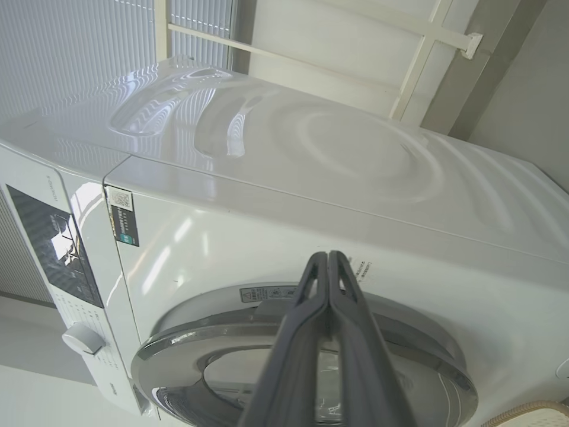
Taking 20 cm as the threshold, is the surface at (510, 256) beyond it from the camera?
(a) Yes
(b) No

(a) Yes

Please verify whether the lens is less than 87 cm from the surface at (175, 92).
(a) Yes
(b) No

(a) Yes

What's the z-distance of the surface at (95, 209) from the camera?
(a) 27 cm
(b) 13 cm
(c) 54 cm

(a) 27 cm

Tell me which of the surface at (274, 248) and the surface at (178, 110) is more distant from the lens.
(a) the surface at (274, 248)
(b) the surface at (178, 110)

(b) the surface at (178, 110)

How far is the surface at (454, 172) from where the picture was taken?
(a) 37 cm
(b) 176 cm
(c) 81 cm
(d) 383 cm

(a) 37 cm

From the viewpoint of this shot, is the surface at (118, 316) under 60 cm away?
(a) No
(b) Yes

(b) Yes

